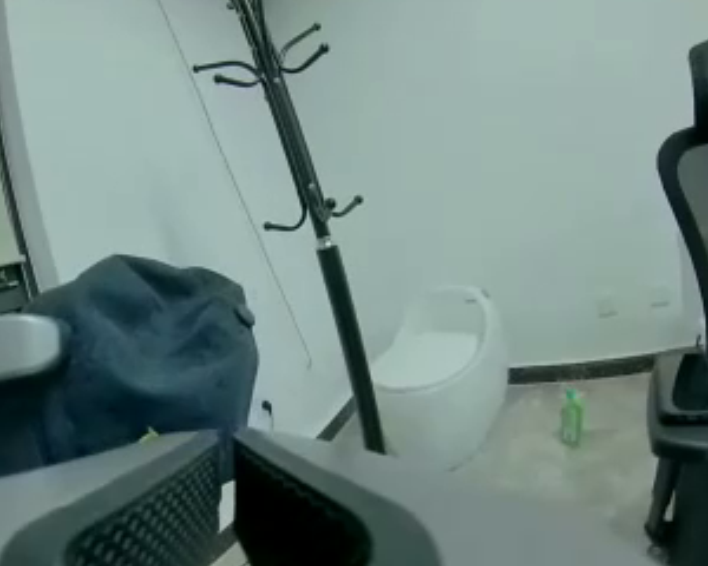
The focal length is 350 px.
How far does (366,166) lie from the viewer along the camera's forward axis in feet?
6.130

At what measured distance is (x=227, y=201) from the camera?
130.2 cm

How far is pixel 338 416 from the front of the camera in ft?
5.858

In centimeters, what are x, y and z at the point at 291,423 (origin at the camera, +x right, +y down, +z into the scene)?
(-24.0, 60.3, 148.0)

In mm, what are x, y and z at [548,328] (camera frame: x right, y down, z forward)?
(948, 221, 1772)

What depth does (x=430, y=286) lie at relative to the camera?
75.61 inches

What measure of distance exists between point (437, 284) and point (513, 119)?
0.852 m

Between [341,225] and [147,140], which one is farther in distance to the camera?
[341,225]

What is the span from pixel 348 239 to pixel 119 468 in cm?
195.1

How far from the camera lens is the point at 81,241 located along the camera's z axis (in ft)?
2.539

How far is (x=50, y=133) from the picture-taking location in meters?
0.698

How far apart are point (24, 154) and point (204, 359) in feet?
3.301

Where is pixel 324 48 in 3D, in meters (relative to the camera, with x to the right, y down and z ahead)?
(-0.033, -0.497, 0.687)

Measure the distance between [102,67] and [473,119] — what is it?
1579 millimetres

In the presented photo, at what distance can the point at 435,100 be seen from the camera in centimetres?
167.2

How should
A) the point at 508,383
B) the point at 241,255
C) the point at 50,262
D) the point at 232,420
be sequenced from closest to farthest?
the point at 232,420 → the point at 50,262 → the point at 241,255 → the point at 508,383

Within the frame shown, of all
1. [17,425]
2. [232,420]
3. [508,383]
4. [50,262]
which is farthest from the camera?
[508,383]

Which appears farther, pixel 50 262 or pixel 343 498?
pixel 50 262

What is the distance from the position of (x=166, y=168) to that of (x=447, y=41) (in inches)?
56.40

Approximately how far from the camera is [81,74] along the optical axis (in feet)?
2.582

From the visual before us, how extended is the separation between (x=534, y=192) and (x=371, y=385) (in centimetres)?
128.3

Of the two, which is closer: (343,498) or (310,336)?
(343,498)

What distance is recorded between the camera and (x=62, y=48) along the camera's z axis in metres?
0.725
